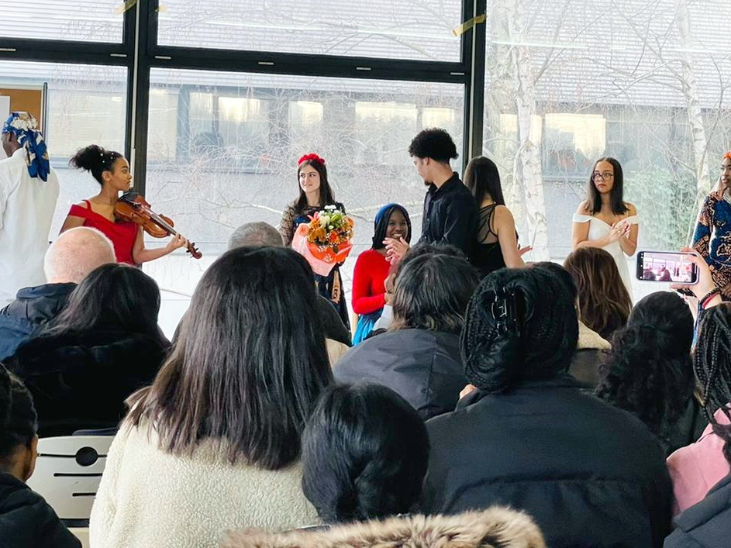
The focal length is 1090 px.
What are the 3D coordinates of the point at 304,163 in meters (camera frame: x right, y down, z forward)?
(-0.38, -0.68, 6.66)

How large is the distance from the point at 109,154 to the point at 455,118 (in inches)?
98.7

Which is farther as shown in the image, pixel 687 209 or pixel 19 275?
pixel 687 209

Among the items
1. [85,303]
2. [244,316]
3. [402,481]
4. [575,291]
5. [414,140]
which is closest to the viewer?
[402,481]

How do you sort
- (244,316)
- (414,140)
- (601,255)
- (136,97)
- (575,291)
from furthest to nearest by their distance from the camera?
(136,97) → (414,140) → (601,255) → (575,291) → (244,316)

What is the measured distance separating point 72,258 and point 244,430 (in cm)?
202

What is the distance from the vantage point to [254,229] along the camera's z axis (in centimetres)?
507

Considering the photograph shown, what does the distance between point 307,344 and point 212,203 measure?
549cm

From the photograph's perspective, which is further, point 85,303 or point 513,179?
point 513,179

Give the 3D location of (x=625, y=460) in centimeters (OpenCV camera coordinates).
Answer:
(47, 34, 198)

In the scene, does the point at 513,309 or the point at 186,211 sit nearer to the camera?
the point at 513,309

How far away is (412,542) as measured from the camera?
1172 millimetres

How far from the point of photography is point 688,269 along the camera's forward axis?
4421 mm

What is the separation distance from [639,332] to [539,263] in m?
0.30

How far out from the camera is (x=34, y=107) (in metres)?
6.70

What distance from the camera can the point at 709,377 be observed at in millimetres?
2542

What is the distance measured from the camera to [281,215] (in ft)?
24.1

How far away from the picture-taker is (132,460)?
1.87 metres

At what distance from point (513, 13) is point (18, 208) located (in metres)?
3.74

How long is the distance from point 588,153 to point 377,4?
6.10 ft

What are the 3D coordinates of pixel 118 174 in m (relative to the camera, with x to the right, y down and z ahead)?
(-1.42, -0.57, 6.21)

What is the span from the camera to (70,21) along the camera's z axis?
22.6ft

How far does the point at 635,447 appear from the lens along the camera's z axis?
2.01 m
